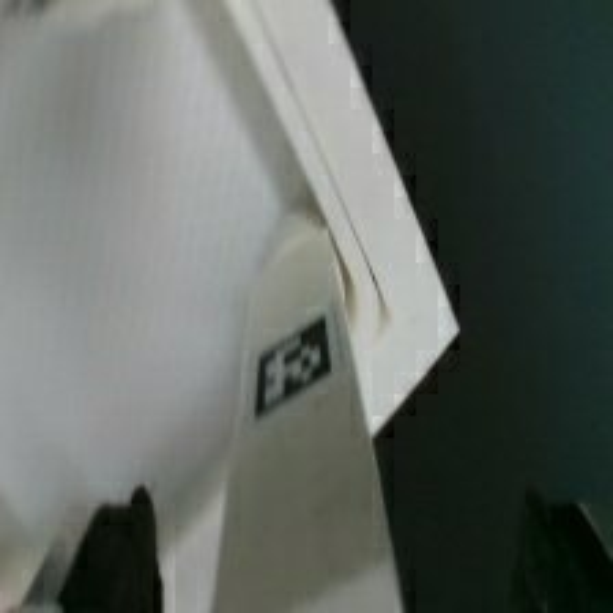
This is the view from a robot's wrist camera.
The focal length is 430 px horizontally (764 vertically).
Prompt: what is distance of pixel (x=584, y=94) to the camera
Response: Roughly 19.0 centimetres from the viewpoint.

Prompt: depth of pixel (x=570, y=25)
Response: Roughly 18.4 centimetres.

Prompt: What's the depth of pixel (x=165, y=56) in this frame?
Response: 17.5 centimetres, roughly.

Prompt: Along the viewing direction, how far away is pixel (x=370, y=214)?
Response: I'd say 16.6 centimetres.

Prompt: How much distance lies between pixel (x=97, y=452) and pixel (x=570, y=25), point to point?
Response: Best guess: 24.0 centimetres.

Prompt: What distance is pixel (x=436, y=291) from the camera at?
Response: Roughly 17.4 centimetres from the viewpoint.

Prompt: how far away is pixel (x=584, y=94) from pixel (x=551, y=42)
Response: They're about 2.1 centimetres apart.

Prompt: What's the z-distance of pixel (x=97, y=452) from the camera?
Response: I'd estimate 20.9 centimetres.

